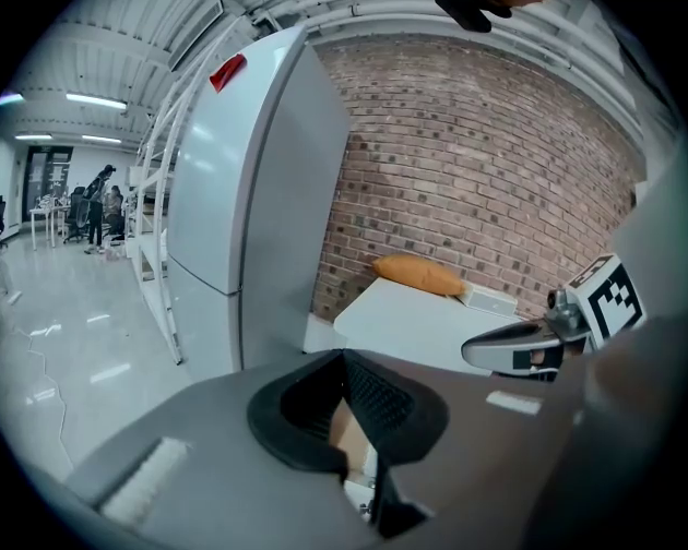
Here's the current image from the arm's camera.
lens-to-point at (330, 322) distance (cm) = 98
Distance (the point at (422, 230), the point at (371, 120)) (cm) = 68
viewer distance to the point at (371, 120) (cm) = 69
range the point at (440, 193) to the point at (358, 190) (cm) = 41
direct distance the point at (292, 208)–the point at (310, 357) (cm) = 53
the point at (422, 230) depth (cm) = 73
